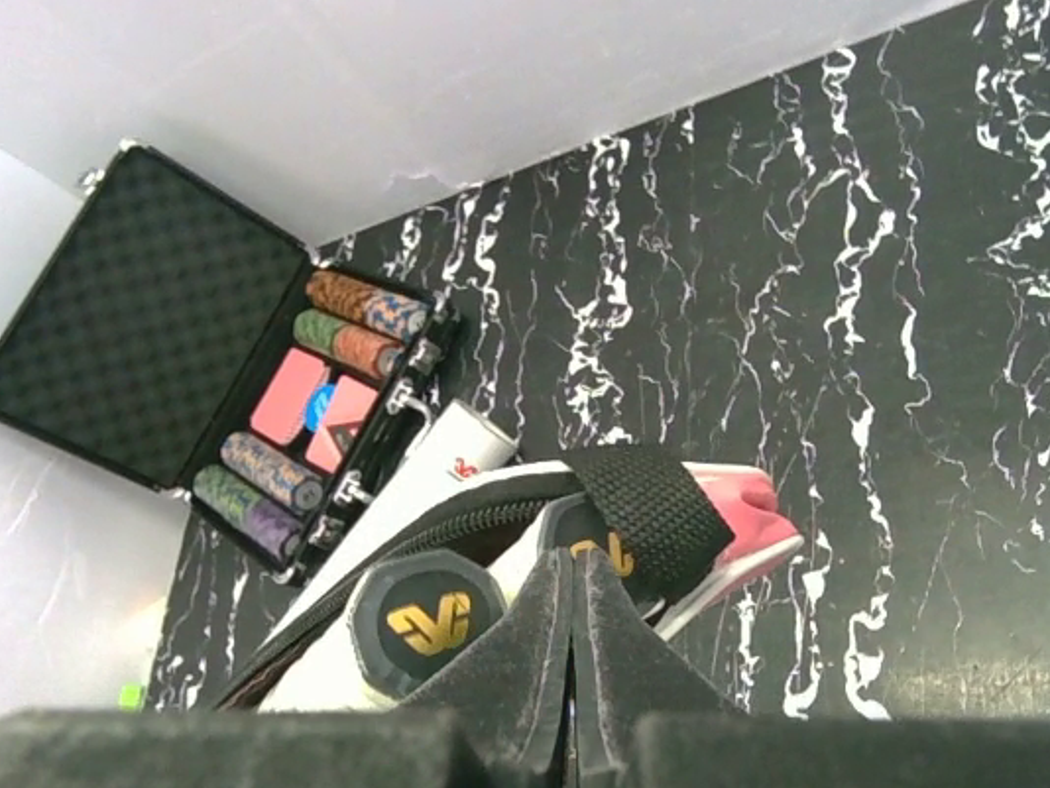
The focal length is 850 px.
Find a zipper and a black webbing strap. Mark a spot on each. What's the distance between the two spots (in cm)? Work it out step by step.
Zipper: at (492, 517), depth: about 17.6 cm
Black webbing strap: at (641, 490), depth: about 16.9 cm
Offset in the image plane: about 3.1 cm
Depth offset = 17.6 - 16.9 = 0.7 cm
Total distance = sqrt(offset in the image plane^2 + depth offset^2) = sqrt(3.1^2 + 0.7^2) = 3.2 cm
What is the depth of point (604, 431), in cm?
67.6
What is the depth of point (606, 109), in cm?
77.8
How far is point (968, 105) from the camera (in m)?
0.616
